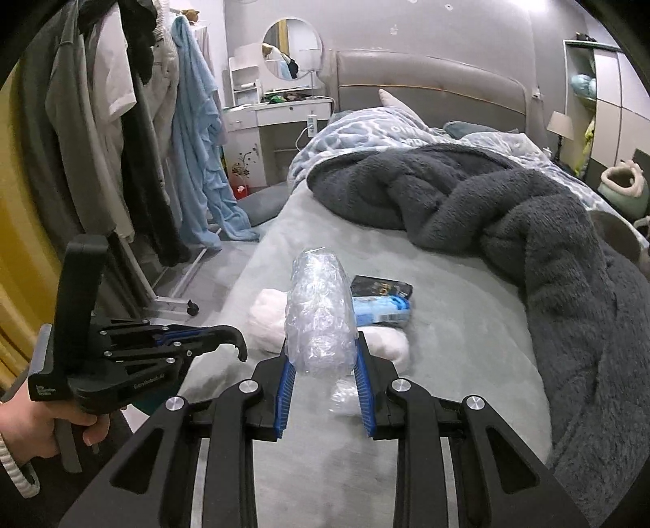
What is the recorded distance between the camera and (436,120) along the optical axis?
4.350 feet

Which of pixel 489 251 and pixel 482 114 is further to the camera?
pixel 482 114

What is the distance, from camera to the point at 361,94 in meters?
1.293

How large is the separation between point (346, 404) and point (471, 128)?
1.738 meters

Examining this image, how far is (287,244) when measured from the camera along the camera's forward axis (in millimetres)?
411

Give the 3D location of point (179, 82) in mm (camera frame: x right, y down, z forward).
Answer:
(-592, -780, 657)

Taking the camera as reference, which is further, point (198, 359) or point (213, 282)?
point (213, 282)

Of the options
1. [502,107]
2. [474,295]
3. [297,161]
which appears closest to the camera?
[474,295]

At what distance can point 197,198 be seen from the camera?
1.035 metres

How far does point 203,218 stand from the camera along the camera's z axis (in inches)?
44.01

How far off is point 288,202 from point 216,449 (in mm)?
604

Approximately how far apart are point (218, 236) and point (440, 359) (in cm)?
124.0

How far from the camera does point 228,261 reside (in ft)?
3.760

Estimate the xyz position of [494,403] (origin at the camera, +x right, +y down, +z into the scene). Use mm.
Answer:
(165, 126, 174)

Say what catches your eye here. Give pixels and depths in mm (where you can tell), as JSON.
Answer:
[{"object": "clear bubble-wrap roll", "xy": [319, 315]}, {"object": "rack", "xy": [178, 306], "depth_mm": 870}]

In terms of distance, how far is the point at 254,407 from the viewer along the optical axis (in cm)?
6.9

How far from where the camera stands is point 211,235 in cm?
118.3

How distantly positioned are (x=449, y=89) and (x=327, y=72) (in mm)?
850
